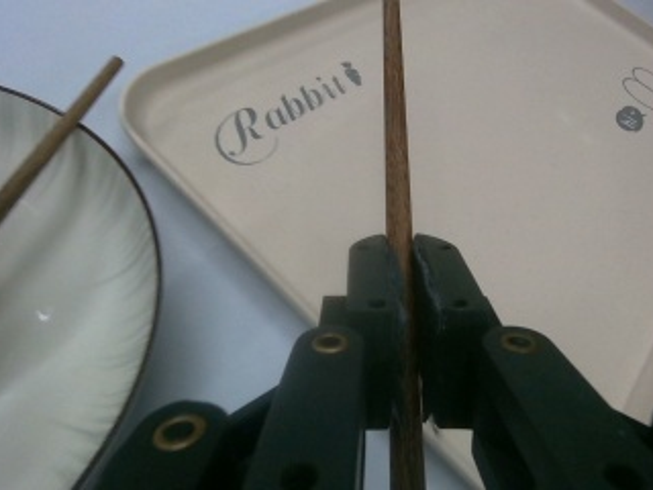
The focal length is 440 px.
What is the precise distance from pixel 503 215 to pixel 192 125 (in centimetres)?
15.8

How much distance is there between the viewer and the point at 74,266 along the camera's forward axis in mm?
162

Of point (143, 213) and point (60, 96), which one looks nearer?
point (143, 213)

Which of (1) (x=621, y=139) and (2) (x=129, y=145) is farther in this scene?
(1) (x=621, y=139)

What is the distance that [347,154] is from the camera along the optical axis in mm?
221

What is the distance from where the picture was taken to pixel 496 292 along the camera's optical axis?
19.5 cm

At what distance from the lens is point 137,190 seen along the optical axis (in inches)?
6.11

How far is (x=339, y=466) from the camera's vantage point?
0.162 feet

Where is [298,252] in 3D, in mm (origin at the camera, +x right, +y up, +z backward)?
(-11, -3, -188)

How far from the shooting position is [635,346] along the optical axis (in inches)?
7.63

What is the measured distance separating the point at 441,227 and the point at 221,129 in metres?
0.115

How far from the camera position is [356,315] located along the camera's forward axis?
3.05 inches

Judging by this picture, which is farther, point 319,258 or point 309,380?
point 319,258

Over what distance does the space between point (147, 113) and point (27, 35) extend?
79 millimetres

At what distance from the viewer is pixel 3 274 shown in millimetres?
159

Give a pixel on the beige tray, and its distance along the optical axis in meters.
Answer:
(537, 184), 0.235 meters

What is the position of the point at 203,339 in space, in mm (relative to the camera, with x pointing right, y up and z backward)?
(-45, -35, -165)

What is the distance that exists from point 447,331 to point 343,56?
0.224 m
